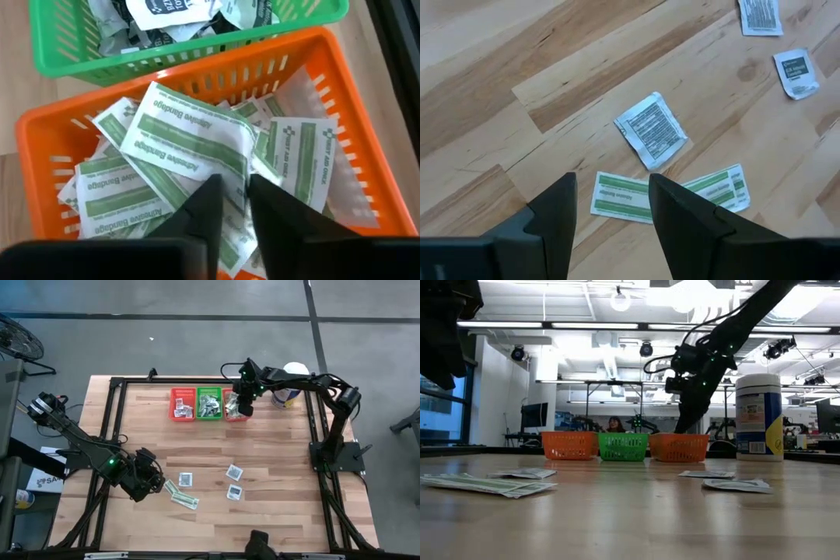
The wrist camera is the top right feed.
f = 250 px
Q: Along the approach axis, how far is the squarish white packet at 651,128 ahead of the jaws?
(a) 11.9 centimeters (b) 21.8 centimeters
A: a
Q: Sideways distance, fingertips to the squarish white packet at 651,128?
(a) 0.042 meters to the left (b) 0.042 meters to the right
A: b
